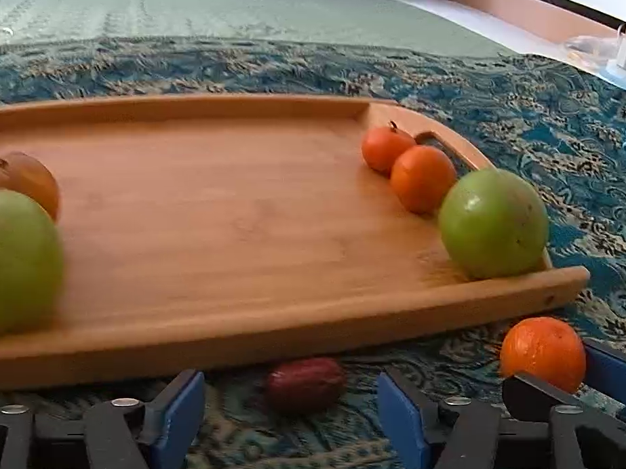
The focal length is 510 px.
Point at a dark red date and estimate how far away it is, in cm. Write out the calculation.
Position in the image: (304, 383)
Endpoints: (265, 395), (345, 379)
Apparent size = sqrt((345 - 265)^2 + (395 - 379)^2) = 82 px
True size: about 3.1 cm
Depth = focal length * true size / apparent size = 510 * 3.1 / 82 = 19.3 cm
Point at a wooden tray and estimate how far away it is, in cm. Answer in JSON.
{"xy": [216, 209], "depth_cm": 28.7}
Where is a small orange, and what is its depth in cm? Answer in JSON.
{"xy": [542, 354], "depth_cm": 17.3}
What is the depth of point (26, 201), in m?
0.18
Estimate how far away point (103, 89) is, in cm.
44.4
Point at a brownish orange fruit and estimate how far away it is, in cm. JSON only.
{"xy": [23, 178], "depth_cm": 21.2}
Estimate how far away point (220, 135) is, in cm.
36.5
